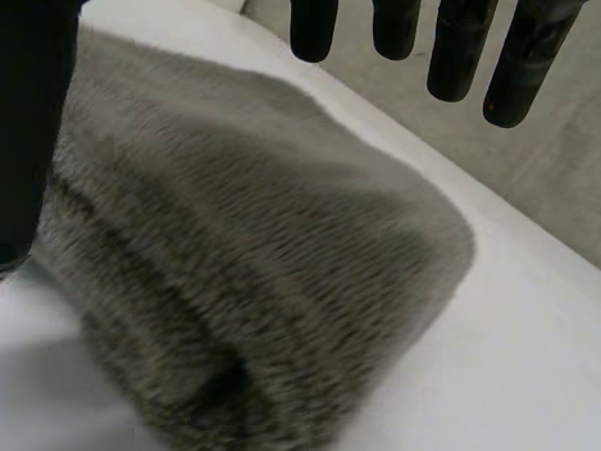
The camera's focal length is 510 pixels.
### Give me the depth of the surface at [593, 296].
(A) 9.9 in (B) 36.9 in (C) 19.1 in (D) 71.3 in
(C)

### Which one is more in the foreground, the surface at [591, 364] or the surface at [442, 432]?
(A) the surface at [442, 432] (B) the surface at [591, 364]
(A)

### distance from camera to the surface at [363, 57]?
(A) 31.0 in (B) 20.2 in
(A)

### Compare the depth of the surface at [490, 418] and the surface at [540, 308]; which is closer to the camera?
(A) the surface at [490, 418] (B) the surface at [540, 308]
(A)

